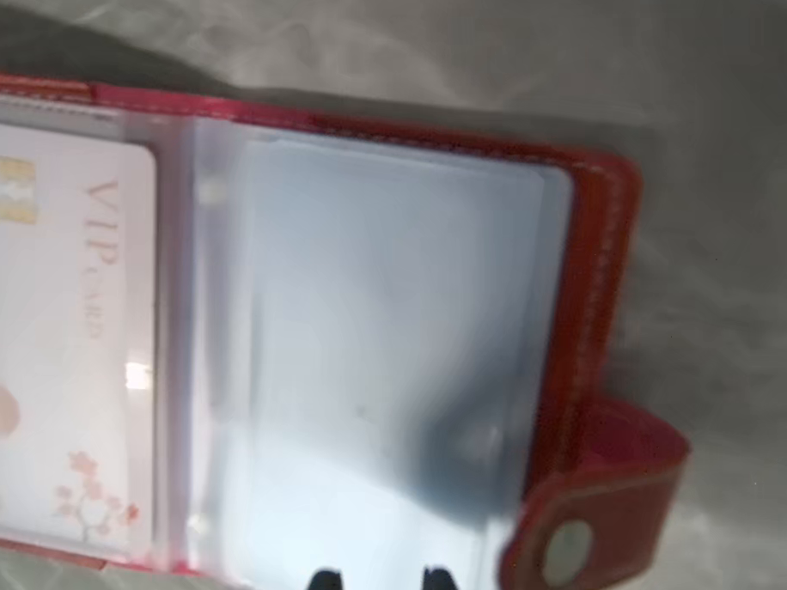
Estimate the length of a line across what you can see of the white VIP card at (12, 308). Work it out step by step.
Physical size ≈ 8.7 cm
Endpoints: (12, 125), (12, 538)
Size in pixels = 538 - 125 = 413 px
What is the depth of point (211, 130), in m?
0.106
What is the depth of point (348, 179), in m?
0.103
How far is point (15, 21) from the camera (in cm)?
12.1
